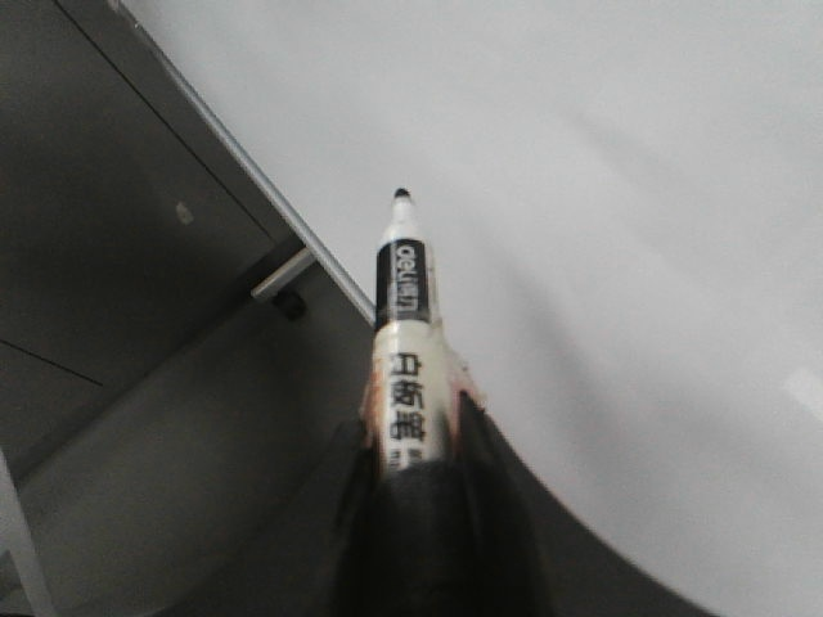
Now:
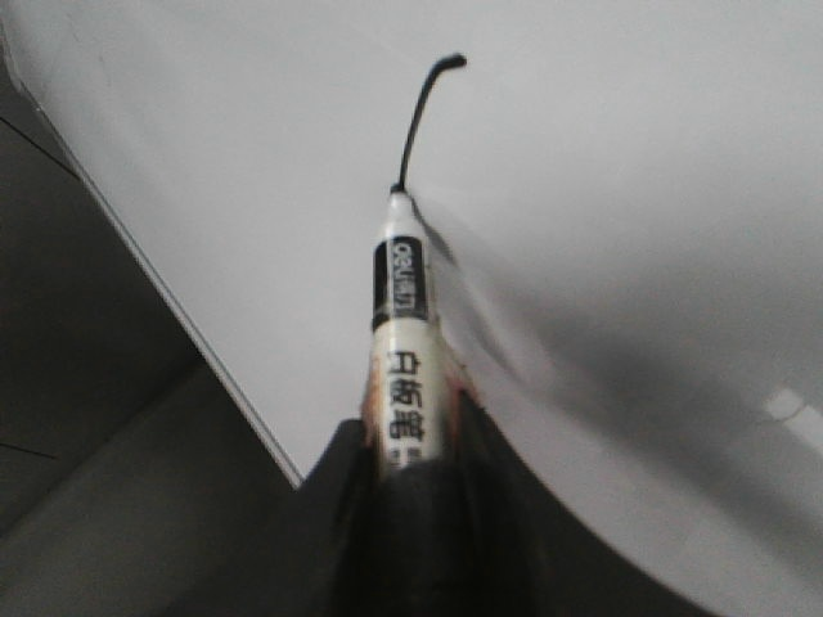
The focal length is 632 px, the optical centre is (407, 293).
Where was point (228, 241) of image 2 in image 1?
[356, 105]
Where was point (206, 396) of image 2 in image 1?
[243, 338]
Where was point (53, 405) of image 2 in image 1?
[105, 332]
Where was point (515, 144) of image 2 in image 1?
out of view
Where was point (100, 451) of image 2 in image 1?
[142, 384]
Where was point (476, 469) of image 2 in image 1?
on the gripper
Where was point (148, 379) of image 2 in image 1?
[191, 318]
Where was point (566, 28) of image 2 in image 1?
out of view
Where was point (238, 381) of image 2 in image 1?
[335, 250]
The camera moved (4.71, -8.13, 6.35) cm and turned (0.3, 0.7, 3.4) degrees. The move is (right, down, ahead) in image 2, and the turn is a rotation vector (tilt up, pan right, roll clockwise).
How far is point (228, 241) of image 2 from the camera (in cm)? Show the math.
Match in image 1: (356, 105)
Lens distortion: small
Without the rotation = (356, 105) rotated by (-0.3, -0.7, -3.4) degrees = (337, 112)
Parallax in y = 112 - 241 = -129 px
Pixels from centre = 112 - 293 = -181 px
Depth = (focal length * move down - pixels from centre * move ahead) / parallax = (632 * (-8.13) - (-181) * 6.35) / (-129) = (-5138.16 - (-1149.35)) / (-129) = -3988.81 / (-129) = 30.9 cm
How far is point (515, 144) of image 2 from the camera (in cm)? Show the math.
Match in image 1: out of view, so can't triangulate
Estimated depth ≈ 14.2 cm
